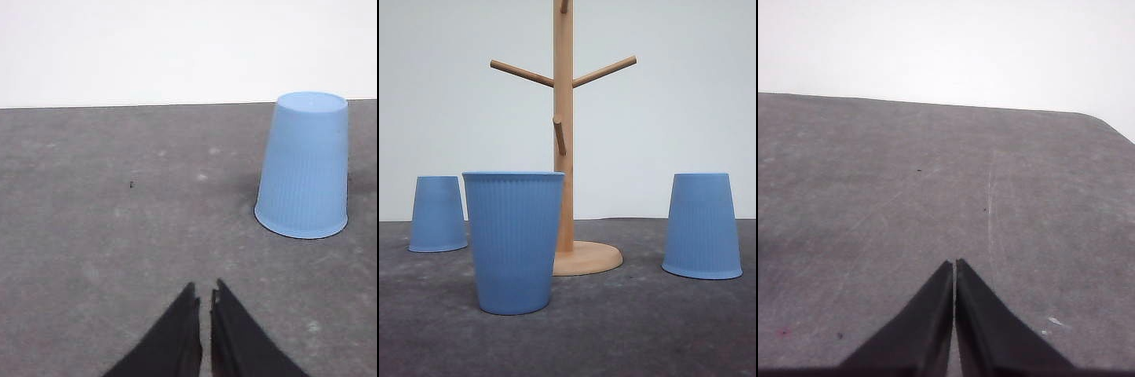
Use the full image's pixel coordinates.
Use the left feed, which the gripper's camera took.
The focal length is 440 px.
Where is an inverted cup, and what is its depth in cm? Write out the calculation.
Location: (303, 165)
Edges: (301, 238), (302, 92)
Apparent size = √((302 - 301)² + (238 - 92)²) = 146 px
Physical size ≈ 12.6 cm
Depth = focal length × physical size / apparent size = 440 × 12.6 / 146 = 38.0 cm
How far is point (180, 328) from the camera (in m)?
0.096
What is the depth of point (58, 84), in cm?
70.5
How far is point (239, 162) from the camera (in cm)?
52.3
